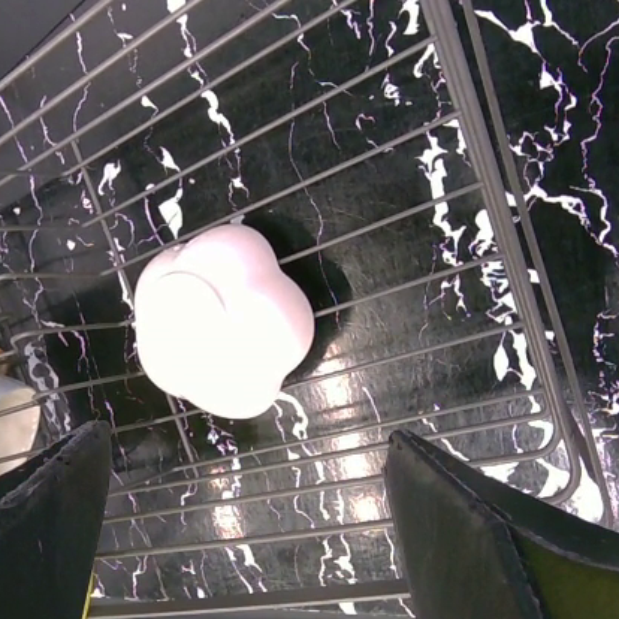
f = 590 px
the plain white bowl real width	8.7 centimetres
the plain white bowl camera depth	26.2 centimetres
